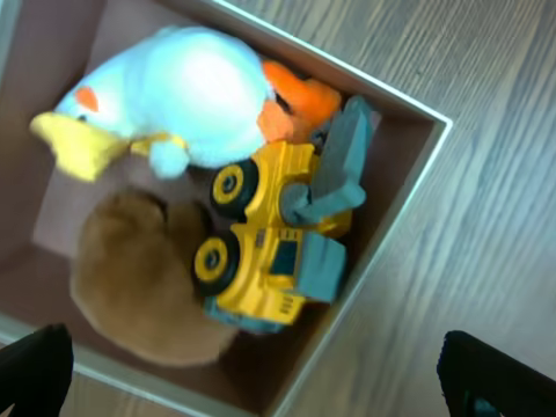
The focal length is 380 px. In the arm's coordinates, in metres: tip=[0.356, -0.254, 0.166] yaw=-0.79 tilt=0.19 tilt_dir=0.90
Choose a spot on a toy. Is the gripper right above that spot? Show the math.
Toy: pixel (268, 264)
Spot straight below the gripper: (260, 224)
Offset right in the image ≈ 0.004 m
Offset up in the image ≈ -0.018 m
Image right, in the arm's axes = (cos(yaw), sin(yaw)) = (cos(-0.79), sin(-0.79)) = (0.704, -0.710)
Image up, in the arm's axes = (-sin(yaw), cos(yaw)) = (0.710, 0.704)
Move = offset right × image right + offset up × image up = 0.004 × (0.704, -0.710) + (-0.018) × (0.710, 0.704) = (-0.010, -0.016) m
New position = tip + move = (0.356, -0.254) + (-0.010, -0.016) = (0.346, -0.270) m
Length of the move = √((-0.010)² + (-0.016)²) = 0.019 m
Lined up (within 0.02 m)? 0.019 < 0.02, so yes
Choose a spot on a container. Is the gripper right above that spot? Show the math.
Container: pixel (17, 209)
Spot straight below the gripper: (260, 224)
Offset right in the image ≈ -0.150 m
Offset up in the image ≈ -0.004 m
Image right, in the arm's axes = (cos(yaw), sin(yaw)) = (cos(-0.79), sin(-0.79)) = (0.704, -0.710)
Image up, in the arm's axes = (-sin(yaw), cos(yaw)) = (0.710, 0.704)
Move = offset right × image right + offset up × image up = -0.150 × (0.704, -0.710) + (-0.004) × (0.710, 0.704) = (-0.108, 0.104) m
New position = tip + move = (0.356, -0.254) + (-0.108, 0.104) = (0.248, -0.150) m
Length of the move = √((-0.108)² + 0.104²) = 0.150 m
Lined up (within 0.02 m)? 0.150 ≥ 0.02, so no
